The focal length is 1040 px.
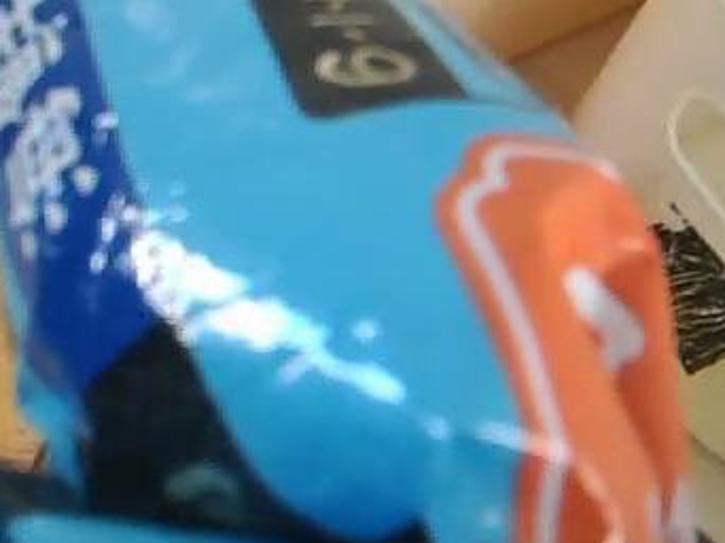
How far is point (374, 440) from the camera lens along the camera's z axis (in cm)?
6.0

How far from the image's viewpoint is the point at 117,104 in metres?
0.072

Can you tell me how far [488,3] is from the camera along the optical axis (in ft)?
1.259

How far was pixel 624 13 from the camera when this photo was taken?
18.25 inches

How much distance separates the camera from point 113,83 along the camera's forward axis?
0.240 ft

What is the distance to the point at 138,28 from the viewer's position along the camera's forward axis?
75mm

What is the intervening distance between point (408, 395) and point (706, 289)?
11.71 inches

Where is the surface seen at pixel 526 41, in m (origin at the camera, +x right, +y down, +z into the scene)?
(0.068, -0.096, 0.429)

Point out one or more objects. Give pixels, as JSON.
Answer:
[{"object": "packet", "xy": [266, 215]}]

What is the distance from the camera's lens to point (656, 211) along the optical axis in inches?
13.63

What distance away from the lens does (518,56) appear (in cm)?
44.1

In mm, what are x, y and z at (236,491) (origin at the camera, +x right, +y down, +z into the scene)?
(-8, 13, 65)
